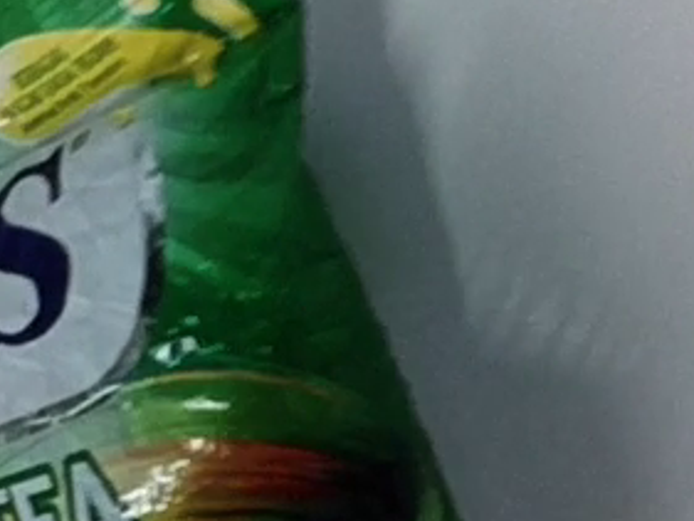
Query: So how far is point 3,371 from the green bag at 90,396? Answer in a sentence.
Result: They're about 1.2 cm apart.
Query: Point 660,117 is how far from point 505,324? Tell me briefly.
Result: About 2.7 cm, straight-line.
Query: Point 542,361 to point 166,16, how far? Tell me briefly.
Result: About 5.2 cm apart.
Query: Estimate the distance between the camera and the green bag at 90,396. Answer in a sentence.
Result: I'd estimate 7.9 cm.
